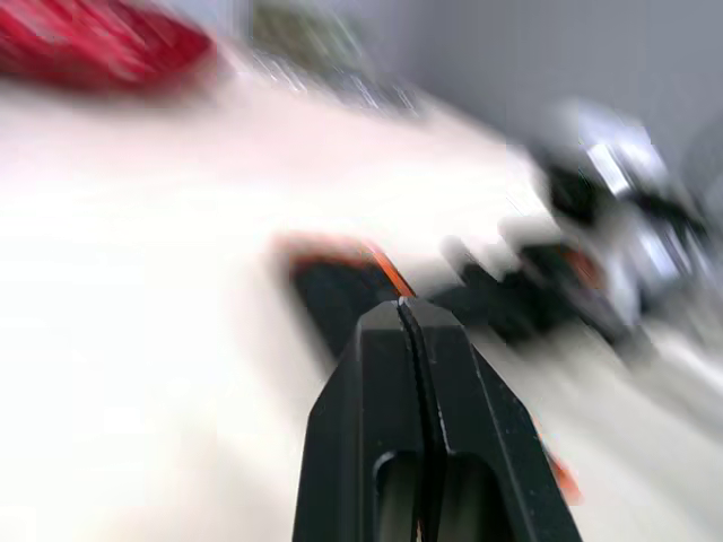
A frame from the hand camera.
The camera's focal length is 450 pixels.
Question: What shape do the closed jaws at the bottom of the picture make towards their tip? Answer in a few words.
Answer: A tapering, blunt-topped wedge

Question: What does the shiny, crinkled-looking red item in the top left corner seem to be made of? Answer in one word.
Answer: Plastic

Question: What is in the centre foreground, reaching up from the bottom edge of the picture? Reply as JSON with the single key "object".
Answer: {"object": "black gripper jaws"}

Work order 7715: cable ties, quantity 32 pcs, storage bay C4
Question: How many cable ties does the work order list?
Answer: The work order lists 32 pcs of cable ties.

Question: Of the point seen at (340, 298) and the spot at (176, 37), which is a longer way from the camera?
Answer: spot at (176, 37)

